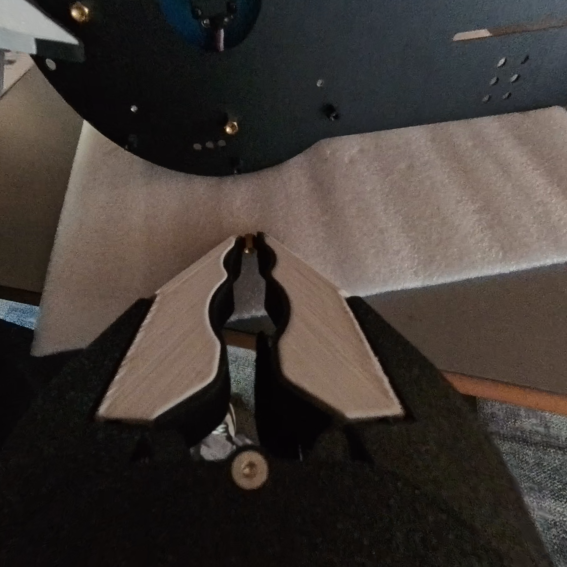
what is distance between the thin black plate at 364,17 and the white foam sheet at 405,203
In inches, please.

~3.2 inches

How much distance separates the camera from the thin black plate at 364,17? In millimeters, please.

~131 millimeters

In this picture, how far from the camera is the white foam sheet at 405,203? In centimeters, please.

~15.4 centimeters

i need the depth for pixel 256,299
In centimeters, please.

~13.8 centimeters

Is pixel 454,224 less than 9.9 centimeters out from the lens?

no

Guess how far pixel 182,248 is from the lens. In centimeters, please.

~15.4 centimeters

